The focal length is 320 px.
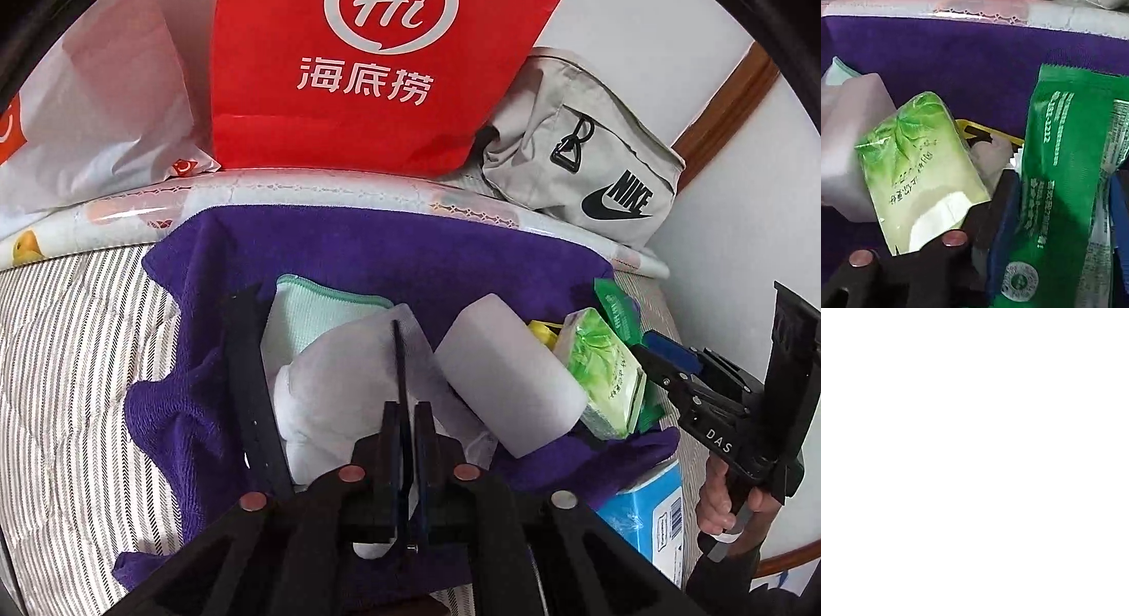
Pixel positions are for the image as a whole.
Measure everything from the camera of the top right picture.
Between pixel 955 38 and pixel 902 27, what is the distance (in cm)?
5.6

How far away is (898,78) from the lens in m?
0.254

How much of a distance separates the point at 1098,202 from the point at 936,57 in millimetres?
173

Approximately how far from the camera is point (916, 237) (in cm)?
12.2

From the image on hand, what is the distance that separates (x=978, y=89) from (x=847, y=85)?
9.4cm

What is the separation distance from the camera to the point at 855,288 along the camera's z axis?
69 mm

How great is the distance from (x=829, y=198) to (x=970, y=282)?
123 millimetres

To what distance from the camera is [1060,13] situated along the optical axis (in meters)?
0.201

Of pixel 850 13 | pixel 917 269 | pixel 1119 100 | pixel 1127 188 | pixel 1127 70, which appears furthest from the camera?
pixel 850 13

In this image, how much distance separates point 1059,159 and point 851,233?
0.500 ft

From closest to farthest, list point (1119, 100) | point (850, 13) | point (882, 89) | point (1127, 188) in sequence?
point (1127, 188)
point (1119, 100)
point (882, 89)
point (850, 13)

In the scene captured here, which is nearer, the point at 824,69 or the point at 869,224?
the point at 869,224

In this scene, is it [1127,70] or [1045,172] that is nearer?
[1045,172]

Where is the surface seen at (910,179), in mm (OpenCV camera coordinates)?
(-28, 12, 134)

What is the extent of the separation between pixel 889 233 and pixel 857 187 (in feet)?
0.119

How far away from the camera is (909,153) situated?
0.141 m

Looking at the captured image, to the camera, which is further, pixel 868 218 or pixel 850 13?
pixel 850 13

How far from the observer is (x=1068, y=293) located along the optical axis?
11.0cm

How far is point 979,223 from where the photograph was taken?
94 mm

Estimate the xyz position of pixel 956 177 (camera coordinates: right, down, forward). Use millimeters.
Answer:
(-7, 9, 124)

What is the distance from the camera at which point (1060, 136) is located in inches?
5.08

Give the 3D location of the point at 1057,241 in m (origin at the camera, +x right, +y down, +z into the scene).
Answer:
(0.030, 0.035, 0.117)

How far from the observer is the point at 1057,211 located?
0.396 ft
